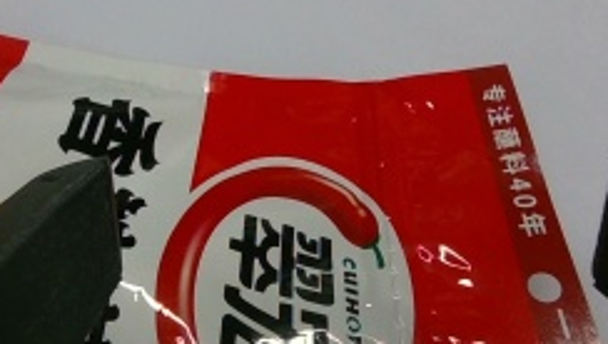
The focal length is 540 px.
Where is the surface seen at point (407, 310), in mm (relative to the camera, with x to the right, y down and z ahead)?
(26, 34, 136)

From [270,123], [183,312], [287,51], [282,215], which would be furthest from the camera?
[287,51]

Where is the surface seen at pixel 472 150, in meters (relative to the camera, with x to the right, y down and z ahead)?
(0.052, -0.007, 0.165)

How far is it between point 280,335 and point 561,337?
0.067 metres

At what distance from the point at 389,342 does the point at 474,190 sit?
0.053m

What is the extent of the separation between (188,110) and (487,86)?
0.098m

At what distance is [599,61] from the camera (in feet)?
0.741

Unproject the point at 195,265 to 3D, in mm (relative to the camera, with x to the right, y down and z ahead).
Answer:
(-27, 23, 136)

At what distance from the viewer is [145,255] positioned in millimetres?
136

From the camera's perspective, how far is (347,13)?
21.5cm

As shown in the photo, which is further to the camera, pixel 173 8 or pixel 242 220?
pixel 173 8

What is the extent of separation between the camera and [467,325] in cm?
13.4

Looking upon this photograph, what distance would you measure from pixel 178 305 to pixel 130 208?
0.032 metres

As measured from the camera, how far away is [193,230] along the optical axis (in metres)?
0.143

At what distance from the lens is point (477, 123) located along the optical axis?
17.0cm

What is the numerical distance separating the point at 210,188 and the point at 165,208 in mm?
14

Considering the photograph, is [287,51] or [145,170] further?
[287,51]

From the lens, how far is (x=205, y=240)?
0.141 m

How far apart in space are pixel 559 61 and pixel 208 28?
0.143m

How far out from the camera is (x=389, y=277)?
0.464 feet

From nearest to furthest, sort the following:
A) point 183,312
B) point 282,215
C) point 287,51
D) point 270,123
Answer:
point 183,312, point 282,215, point 270,123, point 287,51

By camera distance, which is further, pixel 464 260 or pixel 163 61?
pixel 163 61

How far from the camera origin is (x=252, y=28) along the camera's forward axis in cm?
20.0
